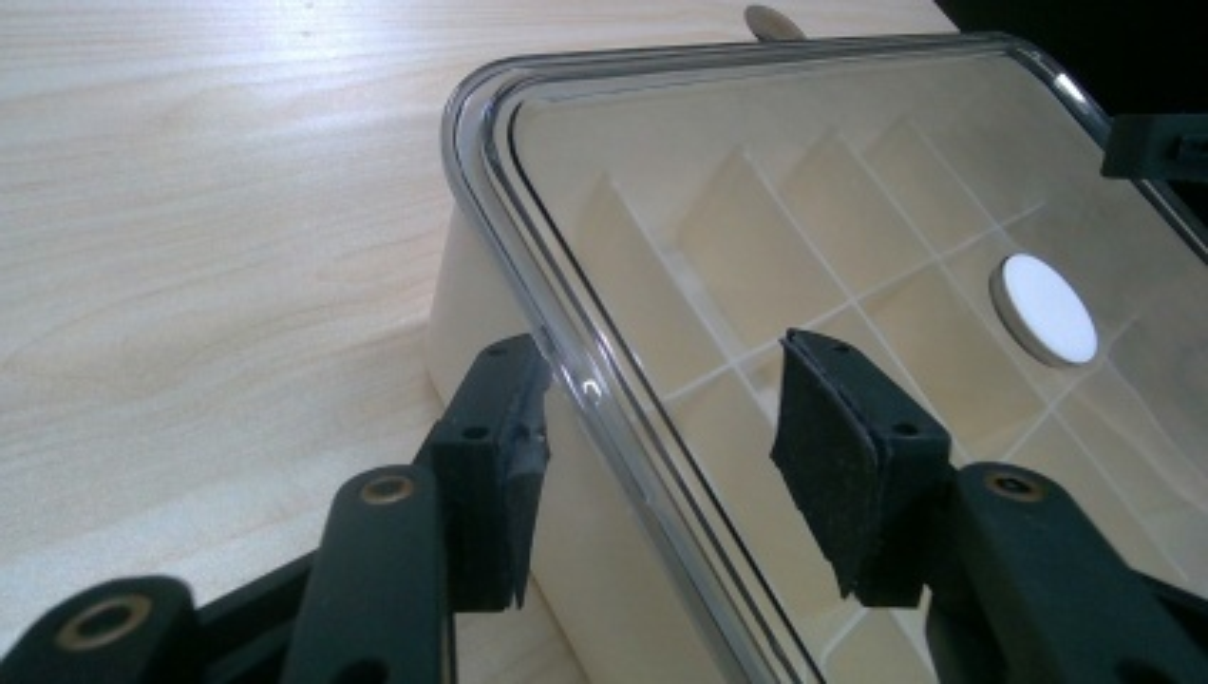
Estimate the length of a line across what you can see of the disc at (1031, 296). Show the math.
Actual span ~ 4.3 cm
Endpoints: (1004, 260), (1081, 362)
Span in the image = sqrt((1081 - 1004)**2 + (362 - 260)**2) = 128 px
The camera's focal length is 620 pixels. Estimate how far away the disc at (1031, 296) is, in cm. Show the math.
Distance = focal length * actual span / span in the image = 620 * 4.3 / 128 = 20.8 cm
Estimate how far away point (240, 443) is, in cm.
14.9
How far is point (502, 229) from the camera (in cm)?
9.1
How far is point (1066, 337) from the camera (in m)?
0.216
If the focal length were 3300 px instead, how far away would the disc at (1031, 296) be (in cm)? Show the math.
Distance = focal length * actual span / span in the image = 3300 * 4.3 / 128 = 110.9 cm
